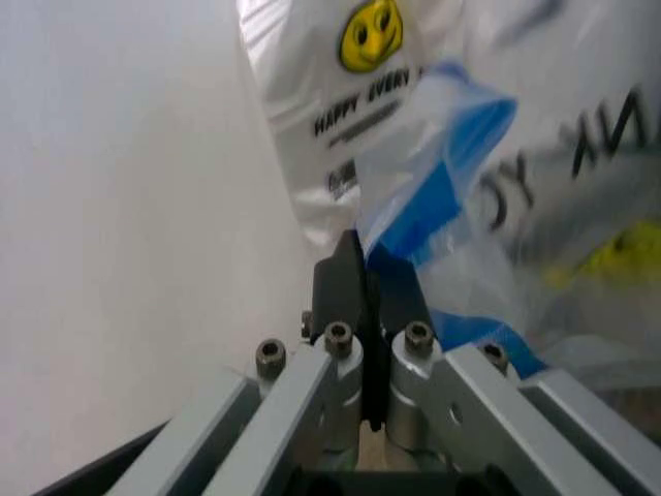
**Question:** I'd like to know the distance between pixel (135,264) and pixel (445,22). Use cm.
**Answer:** approx. 43 centimetres

**Question:** I'd like to know the distance between pixel (327,187) and pixel (101,276). Use cm.
**Answer:** approx. 30 centimetres

**Question:** I'd like to know the distance between pixel (154,372) and pixel (40,466). Use cm.
**Answer:** approx. 19 centimetres

**Question:** Which one is less deep in the scene, pixel (188,37) or pixel (327,187)?
**Answer:** pixel (188,37)

**Question:** From the viewpoint of this shot, is pixel (40,466) under 20 centimetres away? Write 1 for yes and 0 for no.
**Answer:** 0

**Question:** Estimate depth: pixel (154,372). Use cm.
**Answer:** approx. 48 centimetres

**Question:** Find the distance between pixel (135,264) and the camera. Use cm.
**Answer:** approx. 43 centimetres

**Question:** which one closer to camera, pixel (101,276) or pixel (445,22)?
**Answer:** pixel (445,22)

